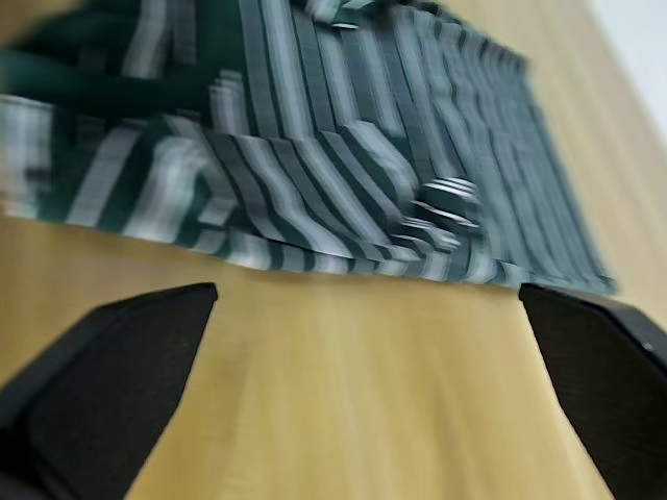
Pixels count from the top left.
How far into the scene is the surface at [227, 453], counting from the camera?
Answer: It's roughly 14.0 centimetres from the lens.
Say the depth of the surface at [357, 50].
Answer: Around 25.8 centimetres.
Can you see whether the surface at [87, 378] or the surface at [427, 265] is farther from the camera?
Answer: The surface at [427, 265], I'd say.
what is distance between the surface at [426, 379] and the surface at [205, 301]
Answer: 15.2 centimetres or so.
Compute the norm of the vector from the surface at [427, 265] to the surface at [227, 453].
Answer: That's roughly 15.6 centimetres.
Give me the depth of the surface at [205, 301].
Answer: Around 8.6 centimetres.
What's the length of the vector from the surface at [87, 378] to the surface at [170, 417]?
Answer: About 2.2 centimetres.
